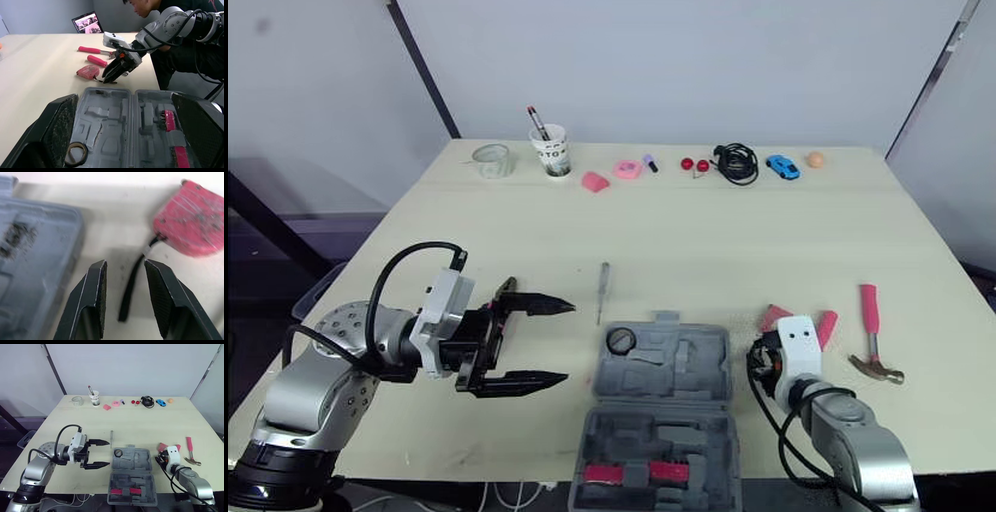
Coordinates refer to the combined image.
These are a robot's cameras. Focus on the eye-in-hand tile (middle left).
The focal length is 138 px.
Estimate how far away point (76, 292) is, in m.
0.064
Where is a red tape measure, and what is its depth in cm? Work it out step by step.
Pixel: (190, 221)
Opposite edges: (179, 251), (211, 191)
Size in pixels = √((211 - 179)² + (251 - 191)²) = 68 px
Real size ≈ 5.7 cm
Depth = focal length × real size / size in pixels = 138 × 5.7 / 68 = 11.6 cm
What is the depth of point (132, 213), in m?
0.133
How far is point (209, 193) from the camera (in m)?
0.113
